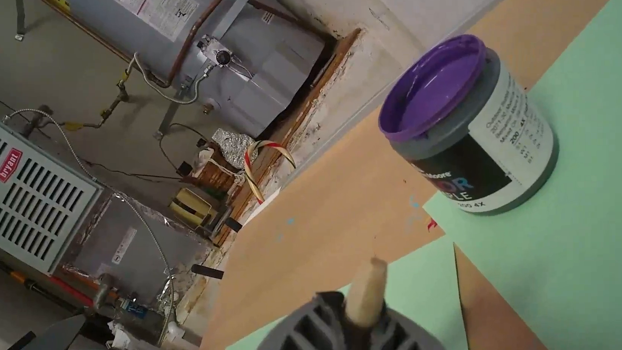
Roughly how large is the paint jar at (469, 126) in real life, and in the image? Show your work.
Actual span ≈ 10.2 cm
Endpoints: (411, 66), (533, 193)
Span in the image = √((533 - 411)² + (193 - 66)²) = 176 px
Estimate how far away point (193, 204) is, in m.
1.543
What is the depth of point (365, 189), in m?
0.345
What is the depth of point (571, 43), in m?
0.238
